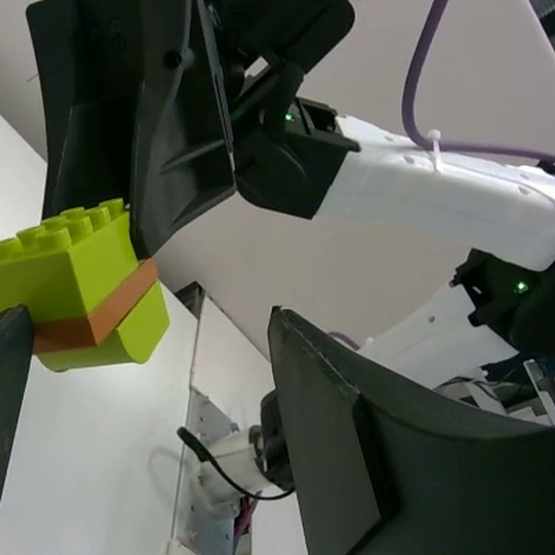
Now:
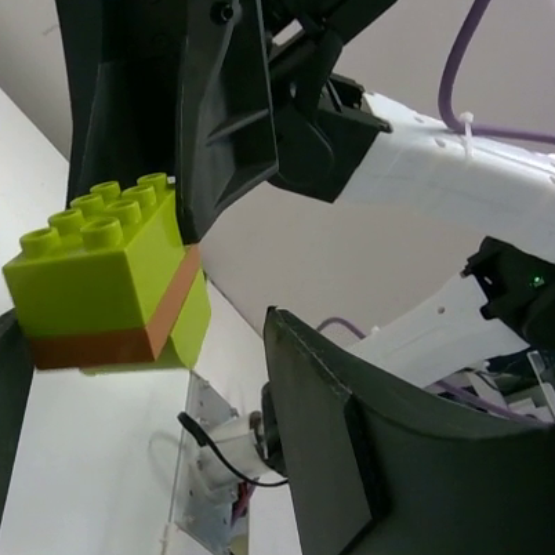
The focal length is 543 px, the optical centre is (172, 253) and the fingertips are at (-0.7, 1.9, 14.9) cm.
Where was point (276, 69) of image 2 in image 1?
[250, 98]
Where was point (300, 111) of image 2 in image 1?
[269, 136]
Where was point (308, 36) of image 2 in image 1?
[273, 68]
